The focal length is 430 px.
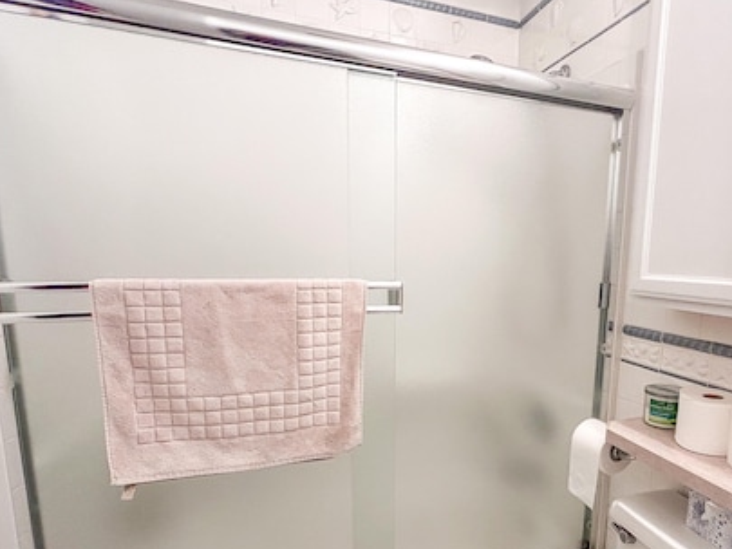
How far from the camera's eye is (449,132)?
1.15m

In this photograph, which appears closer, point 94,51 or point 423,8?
point 94,51

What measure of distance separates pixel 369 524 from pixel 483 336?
2.01 ft

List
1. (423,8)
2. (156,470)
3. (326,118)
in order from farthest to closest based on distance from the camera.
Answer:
(423,8)
(326,118)
(156,470)

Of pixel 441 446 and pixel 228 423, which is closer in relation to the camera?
pixel 228 423

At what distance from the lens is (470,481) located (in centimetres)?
119

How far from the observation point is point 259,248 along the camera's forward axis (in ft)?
3.54

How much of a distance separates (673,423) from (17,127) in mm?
1465

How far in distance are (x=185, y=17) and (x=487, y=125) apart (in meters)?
0.69

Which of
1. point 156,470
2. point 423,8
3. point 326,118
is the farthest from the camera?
point 423,8

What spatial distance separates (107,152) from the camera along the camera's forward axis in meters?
1.03

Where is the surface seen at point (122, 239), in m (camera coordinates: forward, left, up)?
(1.03, 0.48, 0.06)

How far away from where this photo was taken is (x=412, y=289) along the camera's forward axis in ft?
3.74

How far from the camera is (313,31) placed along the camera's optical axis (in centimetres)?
105

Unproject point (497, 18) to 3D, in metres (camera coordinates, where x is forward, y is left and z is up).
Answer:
(1.83, -0.56, 1.02)

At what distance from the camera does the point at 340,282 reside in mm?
995

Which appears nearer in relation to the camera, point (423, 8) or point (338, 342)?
point (338, 342)

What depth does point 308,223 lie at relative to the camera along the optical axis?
1.10 metres

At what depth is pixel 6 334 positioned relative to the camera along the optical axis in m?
1.00

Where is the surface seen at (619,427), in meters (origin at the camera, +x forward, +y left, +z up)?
(0.90, -0.60, -0.36)

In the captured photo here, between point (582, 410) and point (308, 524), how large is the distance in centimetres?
88

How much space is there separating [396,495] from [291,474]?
294 millimetres

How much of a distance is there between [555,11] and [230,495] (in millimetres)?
1856
